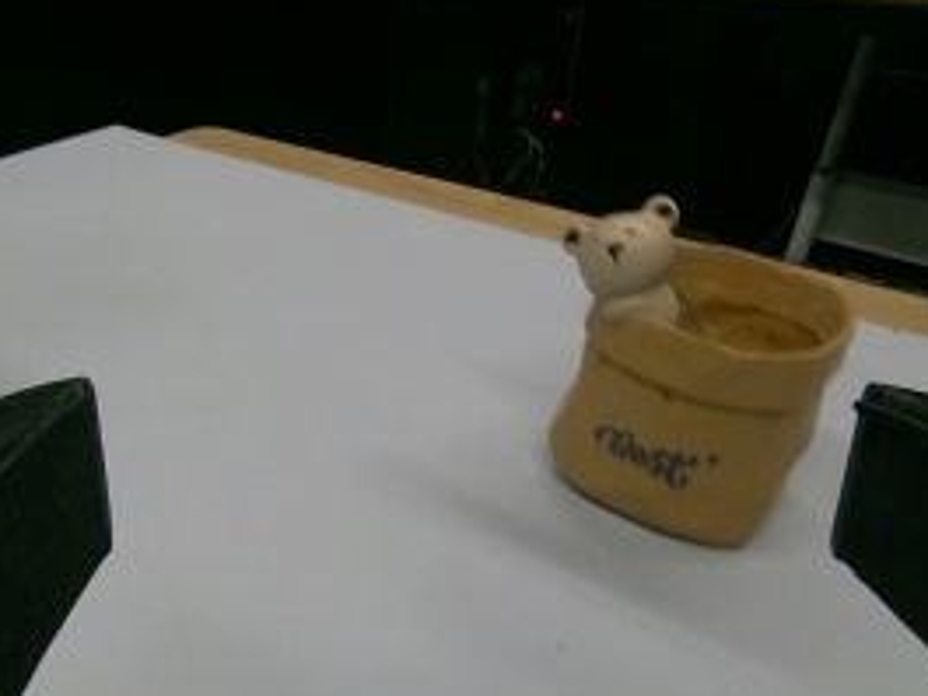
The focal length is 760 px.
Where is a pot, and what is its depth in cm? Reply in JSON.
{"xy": [691, 414], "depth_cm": 22.4}
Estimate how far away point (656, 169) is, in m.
1.681
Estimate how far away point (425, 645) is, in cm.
22.0
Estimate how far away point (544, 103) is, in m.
1.997
